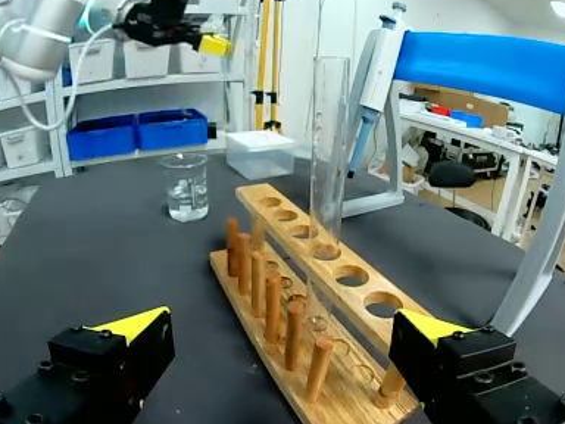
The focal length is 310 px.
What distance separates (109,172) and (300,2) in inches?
93.27

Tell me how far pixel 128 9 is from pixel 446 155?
3.214 metres

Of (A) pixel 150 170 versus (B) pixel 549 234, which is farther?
(A) pixel 150 170

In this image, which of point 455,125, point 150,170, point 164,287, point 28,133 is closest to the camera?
point 164,287

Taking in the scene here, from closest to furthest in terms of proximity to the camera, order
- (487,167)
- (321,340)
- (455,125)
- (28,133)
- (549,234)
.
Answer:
1. (321,340)
2. (549,234)
3. (28,133)
4. (455,125)
5. (487,167)

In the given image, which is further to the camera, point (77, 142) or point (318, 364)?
point (77, 142)

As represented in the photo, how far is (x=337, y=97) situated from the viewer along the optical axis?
0.158 m

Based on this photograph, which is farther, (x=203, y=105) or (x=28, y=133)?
(x=203, y=105)

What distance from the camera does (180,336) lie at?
23.6 centimetres

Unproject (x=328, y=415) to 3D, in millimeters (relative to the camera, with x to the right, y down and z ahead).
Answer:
(28, 127, 161)

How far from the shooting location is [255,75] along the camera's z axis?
1.804 meters

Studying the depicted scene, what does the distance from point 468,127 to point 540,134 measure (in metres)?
4.276

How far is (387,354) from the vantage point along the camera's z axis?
0.135 meters

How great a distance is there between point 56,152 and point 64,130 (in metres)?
0.138

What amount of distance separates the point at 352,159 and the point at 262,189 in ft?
0.428

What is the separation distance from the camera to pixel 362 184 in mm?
576

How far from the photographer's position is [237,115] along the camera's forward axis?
2.189 meters

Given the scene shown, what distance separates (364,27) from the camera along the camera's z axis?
2.557m

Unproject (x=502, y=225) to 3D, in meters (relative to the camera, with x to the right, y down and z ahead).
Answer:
(1.344, 0.094, 1.552)

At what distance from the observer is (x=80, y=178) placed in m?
0.576

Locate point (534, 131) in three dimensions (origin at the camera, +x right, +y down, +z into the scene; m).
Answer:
(4.603, -1.428, 4.125)

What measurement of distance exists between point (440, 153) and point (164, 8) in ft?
10.298

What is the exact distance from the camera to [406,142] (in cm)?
317.1
